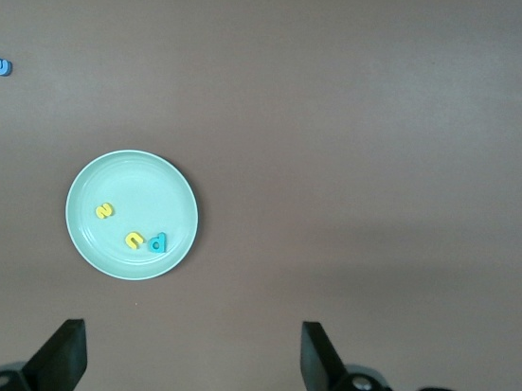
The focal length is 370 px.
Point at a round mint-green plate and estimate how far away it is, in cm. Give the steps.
Location: (150, 197)
Endpoints: (84, 168), (179, 262)
Size in the image = sqrt((179 - 84)^2 + (262 - 168)^2) = 134 px
Real size: about 19.9 cm
Distance = focal length * real size / size in the image = 370 * 19.9 / 134 = 54.9 cm
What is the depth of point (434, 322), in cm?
59.2
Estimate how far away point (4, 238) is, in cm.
58.3
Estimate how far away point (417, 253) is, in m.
0.575
